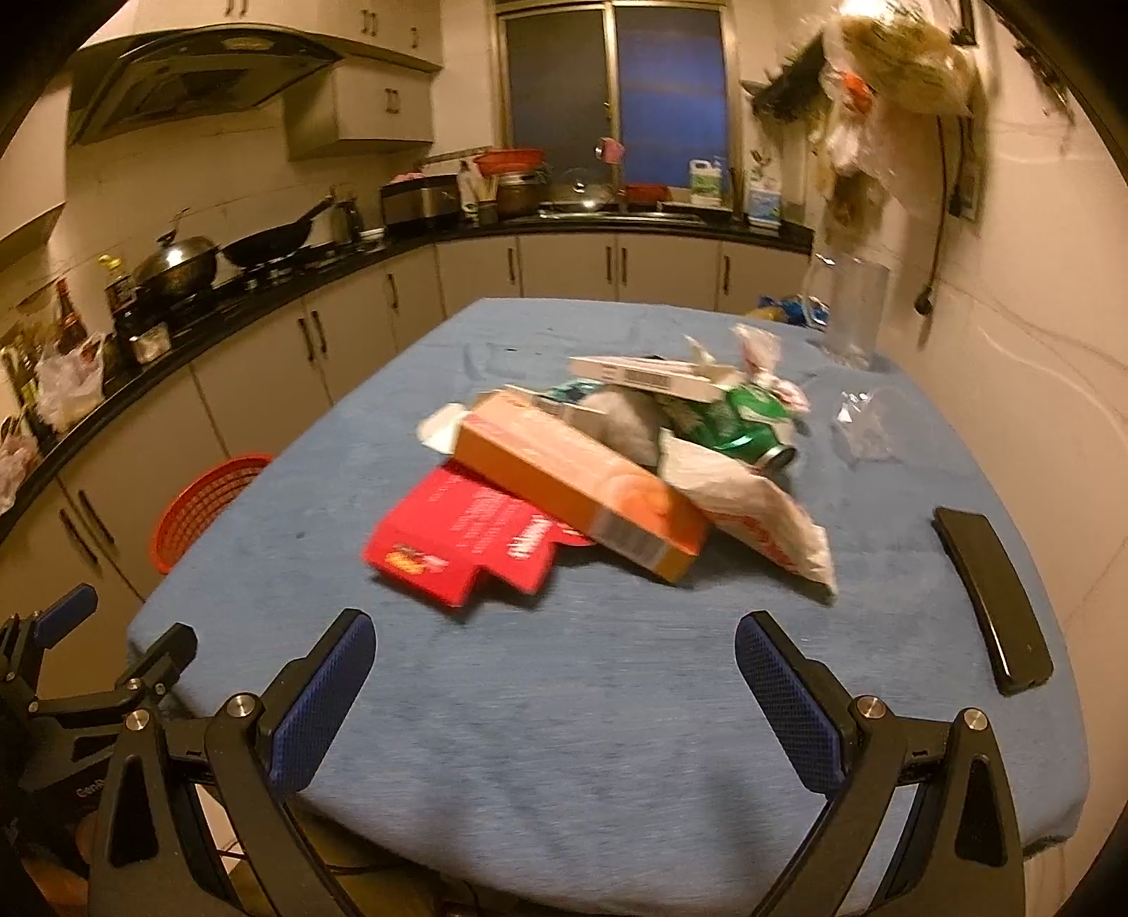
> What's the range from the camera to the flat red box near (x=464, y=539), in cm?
About 23.0cm.
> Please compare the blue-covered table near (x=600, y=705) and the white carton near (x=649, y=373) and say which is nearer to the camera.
The blue-covered table.
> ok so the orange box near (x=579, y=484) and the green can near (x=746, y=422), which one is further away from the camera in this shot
The green can.
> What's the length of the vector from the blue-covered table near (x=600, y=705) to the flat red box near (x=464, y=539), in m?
About 0.112m.
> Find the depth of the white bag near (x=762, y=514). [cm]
About 21.6cm.
